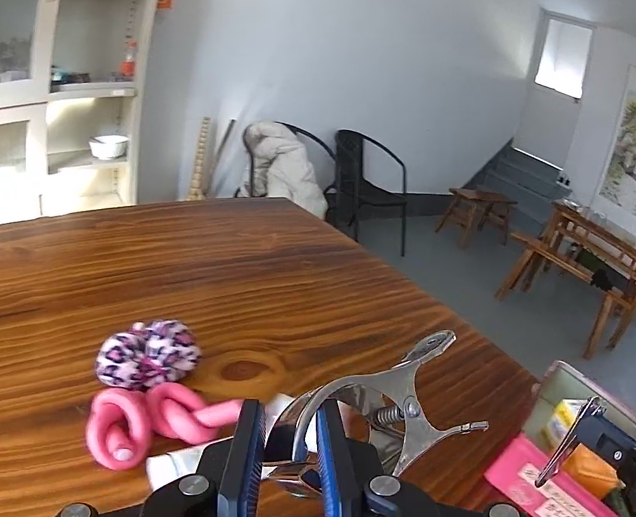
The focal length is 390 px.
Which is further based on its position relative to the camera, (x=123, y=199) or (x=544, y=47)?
(x=544, y=47)

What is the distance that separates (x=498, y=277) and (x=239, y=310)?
9.055 ft

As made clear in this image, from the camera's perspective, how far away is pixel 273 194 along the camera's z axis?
1.871 m

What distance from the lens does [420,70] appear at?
273.6cm

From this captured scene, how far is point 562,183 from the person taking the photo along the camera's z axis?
12.430ft

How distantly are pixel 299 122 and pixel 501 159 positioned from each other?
9.655ft

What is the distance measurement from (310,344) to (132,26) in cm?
164.2

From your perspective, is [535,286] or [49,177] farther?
[535,286]

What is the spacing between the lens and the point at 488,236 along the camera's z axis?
3682mm

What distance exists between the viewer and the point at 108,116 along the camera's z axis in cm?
152.2

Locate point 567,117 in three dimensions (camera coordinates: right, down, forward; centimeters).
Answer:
(286.0, -170.2, 362.0)

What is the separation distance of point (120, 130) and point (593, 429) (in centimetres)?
187.2

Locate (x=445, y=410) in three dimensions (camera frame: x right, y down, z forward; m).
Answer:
(0.130, 0.147, 0.356)

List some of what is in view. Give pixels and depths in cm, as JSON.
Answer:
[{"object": "pink foam twist", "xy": [145, 421], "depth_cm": 23.8}, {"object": "wooden table", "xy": [31, 306], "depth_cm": 34.8}, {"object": "large metal spring clamp", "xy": [402, 402], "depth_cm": 14.2}, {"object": "leopard scrunchie", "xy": [149, 353], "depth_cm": 29.3}]

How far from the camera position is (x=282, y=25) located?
1.910 meters

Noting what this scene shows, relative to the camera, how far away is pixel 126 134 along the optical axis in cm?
146.8

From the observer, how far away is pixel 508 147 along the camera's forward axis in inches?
164.35
